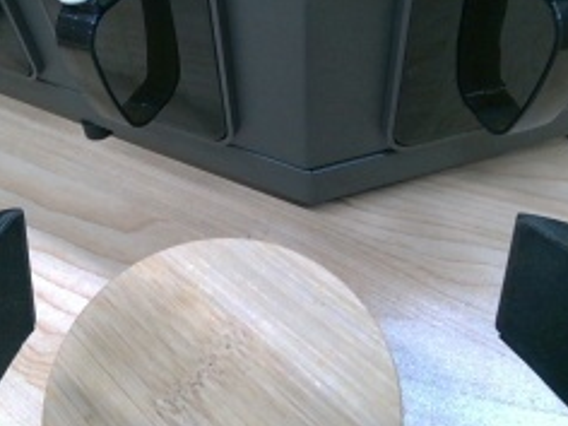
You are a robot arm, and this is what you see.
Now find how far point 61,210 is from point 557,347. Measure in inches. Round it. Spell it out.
eight inches
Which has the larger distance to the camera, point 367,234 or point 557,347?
point 367,234
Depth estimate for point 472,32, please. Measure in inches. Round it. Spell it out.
seven inches
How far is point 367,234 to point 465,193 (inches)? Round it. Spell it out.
two inches
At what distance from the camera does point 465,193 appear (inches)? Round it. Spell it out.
nine inches
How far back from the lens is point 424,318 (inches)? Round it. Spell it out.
eight inches
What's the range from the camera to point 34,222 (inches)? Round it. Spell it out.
nine inches
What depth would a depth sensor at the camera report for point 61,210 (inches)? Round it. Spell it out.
nine inches
